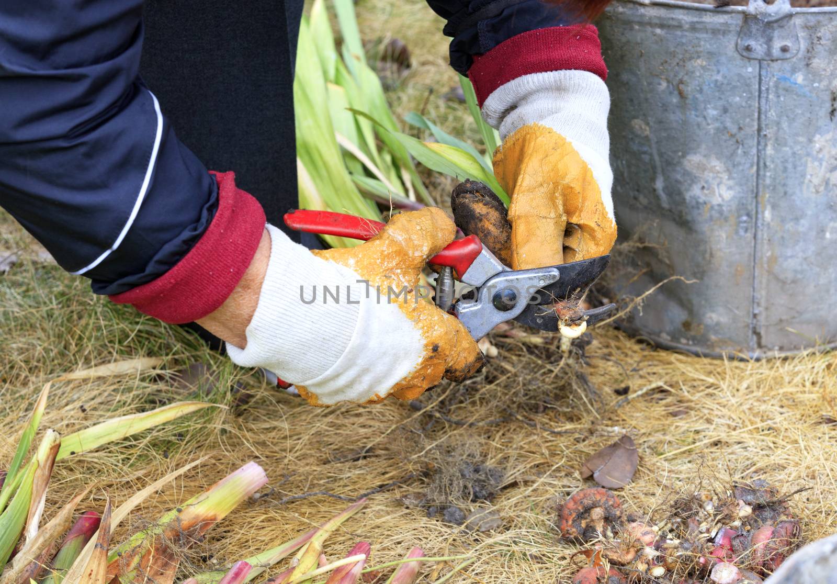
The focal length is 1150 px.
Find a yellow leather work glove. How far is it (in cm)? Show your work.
Location: (551, 142)
Opposite edges: (538, 30), (564, 261)
Size in the image = sqrt((564 - 538)^2 + (261 - 30)^2) = 232 px
Real size ≈ 15.4 cm
Depth = focal length * real size / size in the image = 1150 * 15.4 / 232 = 76.3 cm
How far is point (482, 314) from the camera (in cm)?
71.3
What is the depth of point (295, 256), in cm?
65.4
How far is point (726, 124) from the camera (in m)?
0.85
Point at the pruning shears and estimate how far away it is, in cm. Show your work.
Location: (483, 278)
Opposite edges: (284, 220), (606, 315)
Size in the image = sqrt((606 - 284)^2 + (315 - 220)^2) = 336 px
Real size ≈ 20.7 cm
Depth = focal length * real size / size in the image = 1150 * 20.7 / 336 = 70.8 cm
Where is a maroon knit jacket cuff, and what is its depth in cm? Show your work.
Location: (205, 261)
Opposite edges: (157, 318), (257, 201)
Size in the image = sqrt((257 - 157)^2 + (318 - 201)^2) = 154 px
Real size ≈ 8.4 cm
Depth = focal length * real size / size in the image = 1150 * 8.4 / 154 = 62.7 cm
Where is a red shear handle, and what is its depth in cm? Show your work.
Location: (372, 227)
Opposite edges: (284, 214), (479, 254)
Size in the image = sqrt((479 - 284)^2 + (254 - 214)^2) = 199 px
Real size ≈ 11.9 cm
Depth = focal length * real size / size in the image = 1150 * 11.9 / 199 = 68.8 cm
